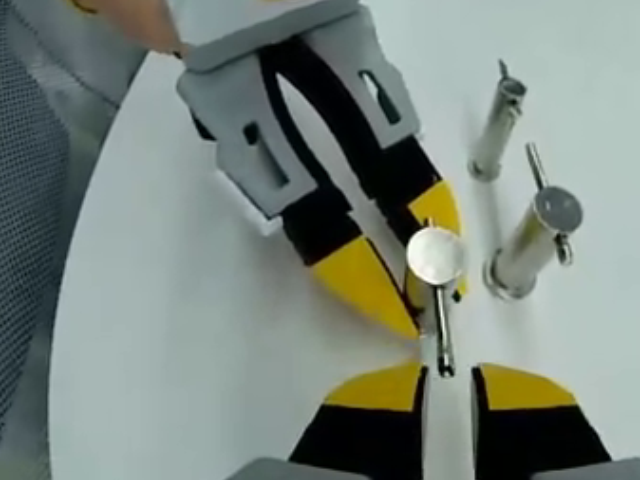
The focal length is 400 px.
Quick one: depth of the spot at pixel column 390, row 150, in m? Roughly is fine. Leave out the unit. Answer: 0.15
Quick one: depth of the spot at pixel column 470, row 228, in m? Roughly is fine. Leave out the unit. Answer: 0.19
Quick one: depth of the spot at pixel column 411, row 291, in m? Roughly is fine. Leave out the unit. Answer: 0.13
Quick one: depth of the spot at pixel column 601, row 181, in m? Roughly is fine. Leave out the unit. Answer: 0.19
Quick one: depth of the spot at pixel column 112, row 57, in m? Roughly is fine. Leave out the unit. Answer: 0.29
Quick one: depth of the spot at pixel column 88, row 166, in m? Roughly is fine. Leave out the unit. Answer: 0.28
